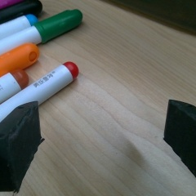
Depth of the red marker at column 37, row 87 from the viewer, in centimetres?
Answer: roughly 12.0 centimetres
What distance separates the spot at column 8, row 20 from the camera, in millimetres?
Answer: roughly 150 millimetres
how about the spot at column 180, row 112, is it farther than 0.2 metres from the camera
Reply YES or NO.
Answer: NO
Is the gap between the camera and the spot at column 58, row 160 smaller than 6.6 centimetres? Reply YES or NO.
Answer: NO
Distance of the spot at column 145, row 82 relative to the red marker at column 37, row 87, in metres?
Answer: roughly 0.087 metres
